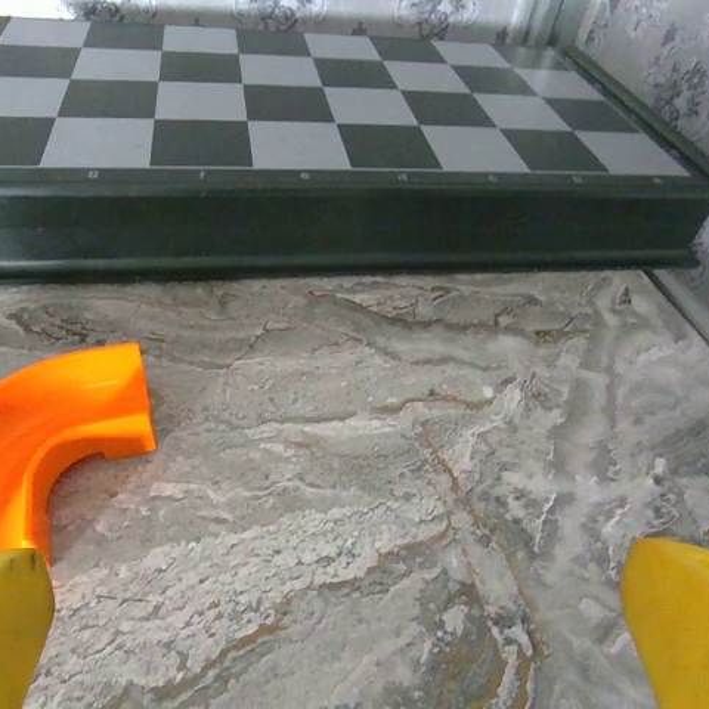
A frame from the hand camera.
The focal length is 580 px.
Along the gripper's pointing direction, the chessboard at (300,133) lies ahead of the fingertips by 19.8 centimeters.
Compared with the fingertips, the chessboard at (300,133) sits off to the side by 1.4 centimeters to the left.
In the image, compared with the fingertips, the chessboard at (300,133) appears higher.
